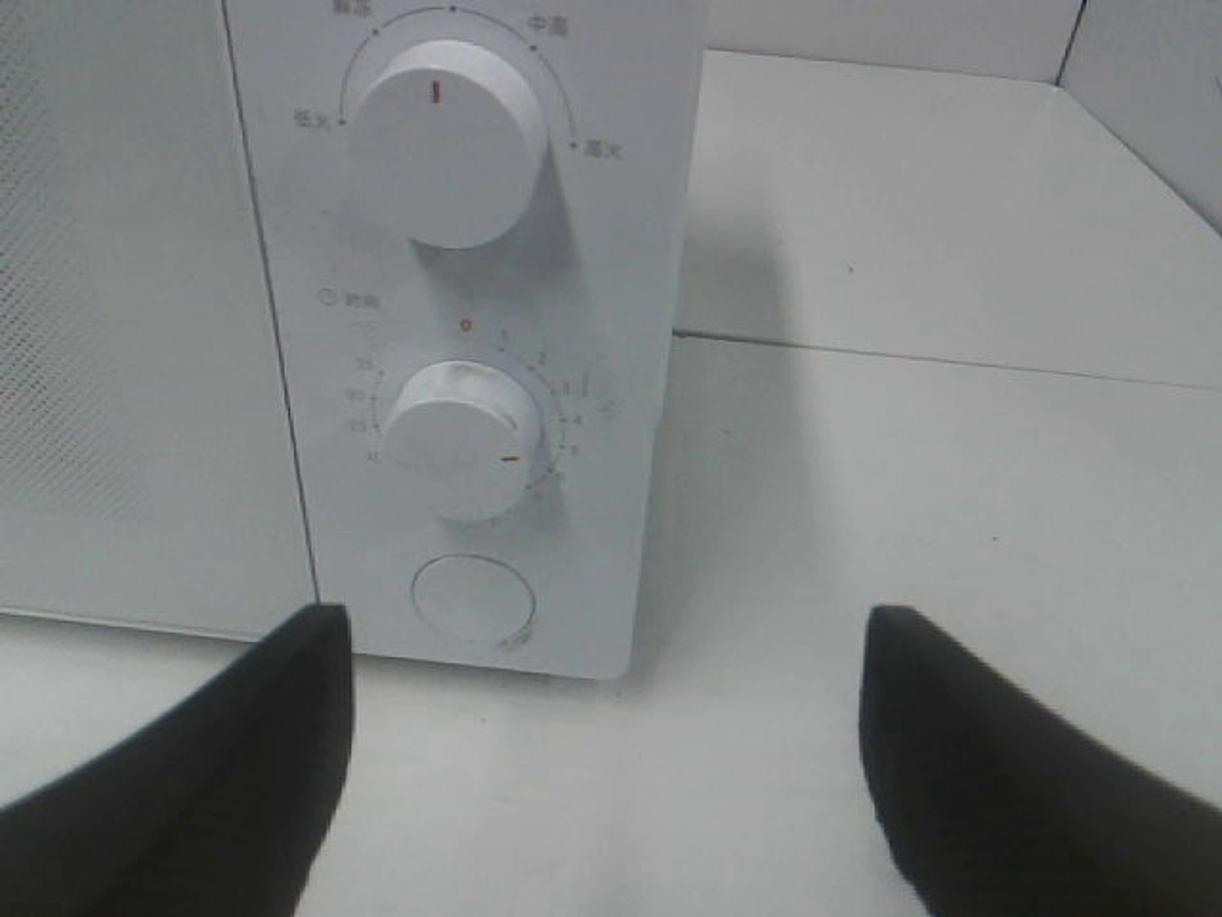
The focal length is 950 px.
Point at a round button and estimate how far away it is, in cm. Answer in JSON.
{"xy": [472, 598], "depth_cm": 27.8}
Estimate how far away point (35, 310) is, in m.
0.24
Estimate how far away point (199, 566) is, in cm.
28.5
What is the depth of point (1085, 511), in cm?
41.7
